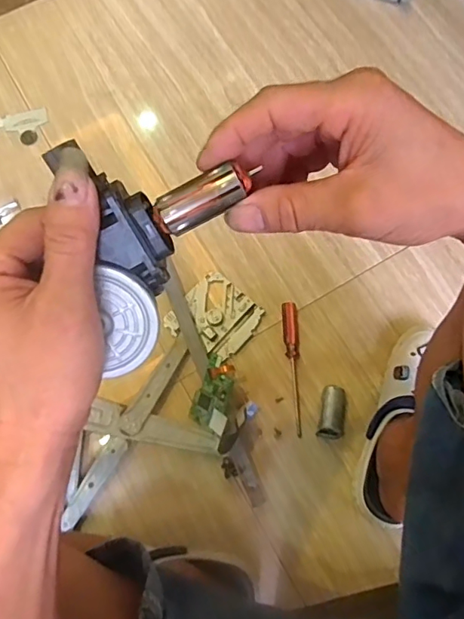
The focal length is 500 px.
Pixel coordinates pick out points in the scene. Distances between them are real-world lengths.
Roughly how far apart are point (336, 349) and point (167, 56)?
0.596 m

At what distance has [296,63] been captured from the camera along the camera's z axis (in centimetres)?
87.3

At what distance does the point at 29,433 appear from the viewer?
22.7 cm

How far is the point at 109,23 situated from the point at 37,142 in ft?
0.886

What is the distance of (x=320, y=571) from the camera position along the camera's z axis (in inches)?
26.78

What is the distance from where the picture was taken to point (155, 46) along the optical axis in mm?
882

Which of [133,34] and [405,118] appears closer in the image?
[405,118]

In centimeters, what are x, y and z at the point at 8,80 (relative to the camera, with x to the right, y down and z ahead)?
(-40.1, -41.1, 87.2)

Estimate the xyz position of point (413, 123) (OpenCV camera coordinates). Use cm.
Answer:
(7.9, -8.1, 21.5)

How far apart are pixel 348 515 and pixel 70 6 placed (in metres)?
0.987

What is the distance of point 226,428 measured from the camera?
2.250 ft

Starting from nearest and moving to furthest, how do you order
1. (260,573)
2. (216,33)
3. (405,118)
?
1. (405,118)
2. (260,573)
3. (216,33)

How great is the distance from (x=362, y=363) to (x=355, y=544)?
0.798 ft

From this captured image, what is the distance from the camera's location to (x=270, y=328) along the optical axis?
756mm

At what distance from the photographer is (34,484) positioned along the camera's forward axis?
23.0cm

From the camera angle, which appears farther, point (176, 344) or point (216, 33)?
point (216, 33)

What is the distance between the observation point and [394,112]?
0.211 meters

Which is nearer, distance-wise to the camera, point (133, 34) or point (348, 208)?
point (348, 208)

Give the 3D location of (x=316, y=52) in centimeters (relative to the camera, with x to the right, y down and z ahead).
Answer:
(15.0, -45.8, 87.1)

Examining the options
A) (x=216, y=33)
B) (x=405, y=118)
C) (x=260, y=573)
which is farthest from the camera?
(x=216, y=33)

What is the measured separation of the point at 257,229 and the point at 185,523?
55.8 cm

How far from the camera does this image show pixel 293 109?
21.6 cm

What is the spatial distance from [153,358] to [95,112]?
1.472ft
